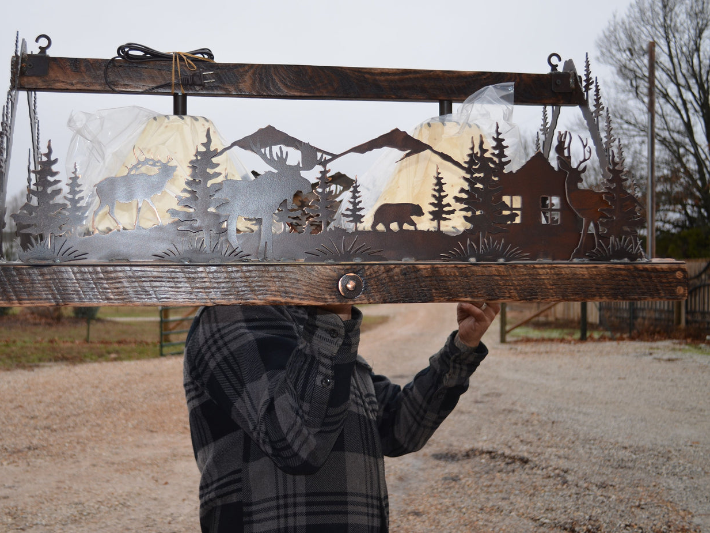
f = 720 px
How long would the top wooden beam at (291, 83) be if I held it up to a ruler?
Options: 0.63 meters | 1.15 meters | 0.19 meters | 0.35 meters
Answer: 1.15 meters
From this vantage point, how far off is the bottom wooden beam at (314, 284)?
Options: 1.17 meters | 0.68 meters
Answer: 1.17 meters
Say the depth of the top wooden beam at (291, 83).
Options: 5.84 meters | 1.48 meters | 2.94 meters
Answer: 1.48 meters
